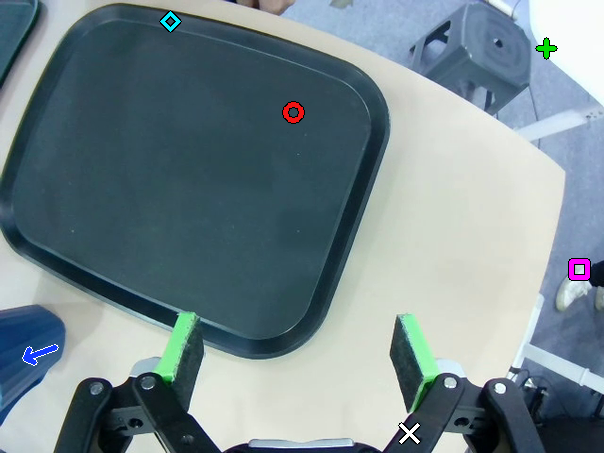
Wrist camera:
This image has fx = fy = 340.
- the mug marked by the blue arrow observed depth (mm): 192
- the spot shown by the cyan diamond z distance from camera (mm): 264
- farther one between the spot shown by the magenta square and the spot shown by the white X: spot shown by the magenta square
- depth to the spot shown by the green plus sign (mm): 317
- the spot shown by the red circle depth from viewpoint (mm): 281
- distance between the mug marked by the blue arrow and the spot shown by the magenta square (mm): 1797
